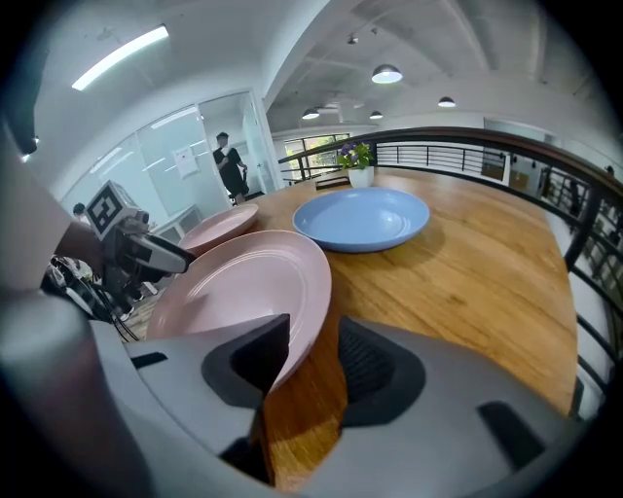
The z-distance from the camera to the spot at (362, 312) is 5 inches.
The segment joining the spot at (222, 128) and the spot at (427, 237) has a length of 203 inches.
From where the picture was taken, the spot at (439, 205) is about 11 inches away.
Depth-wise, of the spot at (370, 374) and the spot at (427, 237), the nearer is the spot at (370, 374).
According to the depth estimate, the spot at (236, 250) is 9 inches from the camera.
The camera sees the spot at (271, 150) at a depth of 90 inches.
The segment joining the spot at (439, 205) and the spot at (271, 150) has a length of 109 inches.
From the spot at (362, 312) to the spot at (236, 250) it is 9 inches.
